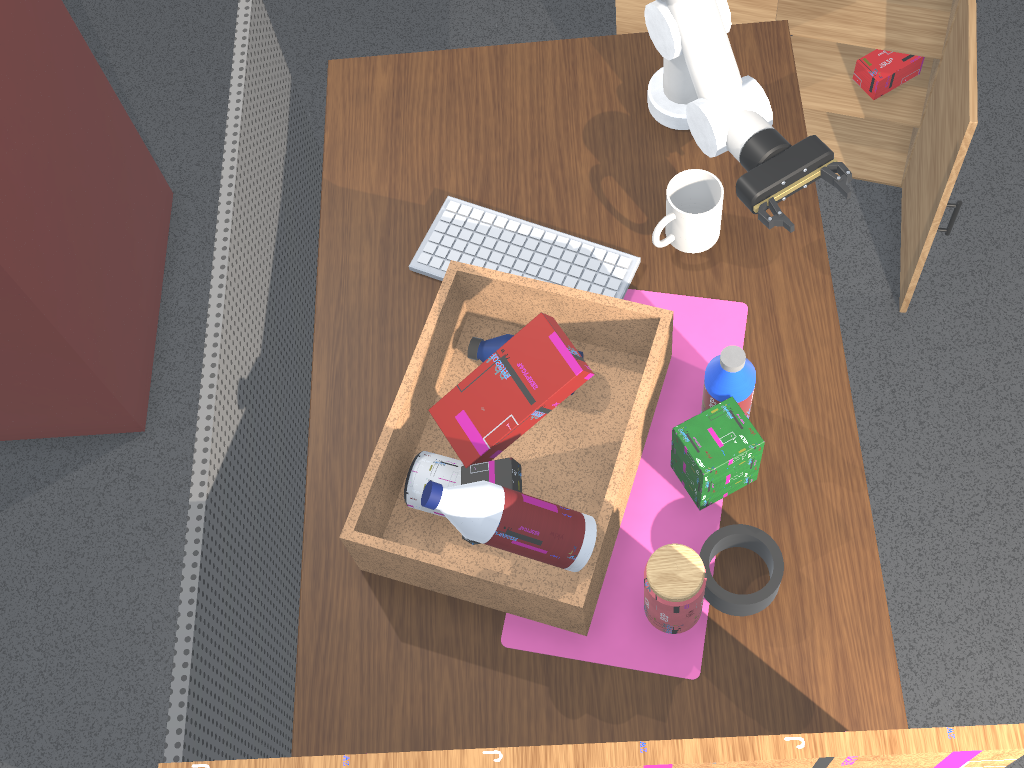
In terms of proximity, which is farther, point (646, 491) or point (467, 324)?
point (467, 324)

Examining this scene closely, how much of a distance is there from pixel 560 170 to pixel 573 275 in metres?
0.195

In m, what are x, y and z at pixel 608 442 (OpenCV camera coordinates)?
(0.126, 0.076, 1.604)

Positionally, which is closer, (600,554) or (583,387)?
(600,554)

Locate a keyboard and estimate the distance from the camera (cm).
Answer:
(520,250), 173.7 cm

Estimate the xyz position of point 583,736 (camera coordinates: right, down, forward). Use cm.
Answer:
(8.4, 41.4, 144.3)

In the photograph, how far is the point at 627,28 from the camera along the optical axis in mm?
2630

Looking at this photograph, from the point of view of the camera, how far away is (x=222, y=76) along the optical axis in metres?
3.194

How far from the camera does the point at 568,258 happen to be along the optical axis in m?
1.721

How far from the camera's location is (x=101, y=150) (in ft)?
8.531

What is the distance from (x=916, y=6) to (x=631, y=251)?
3.861 ft

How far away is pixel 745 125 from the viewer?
1645 millimetres

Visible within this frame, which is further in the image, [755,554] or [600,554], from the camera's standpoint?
[755,554]

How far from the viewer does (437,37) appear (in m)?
3.184

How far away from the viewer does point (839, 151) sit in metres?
2.896

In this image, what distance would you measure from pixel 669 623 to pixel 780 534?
0.197 meters

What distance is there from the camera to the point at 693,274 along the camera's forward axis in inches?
67.38

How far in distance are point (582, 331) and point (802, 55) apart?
141.5cm

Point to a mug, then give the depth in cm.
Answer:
(691, 199), 173.8 cm
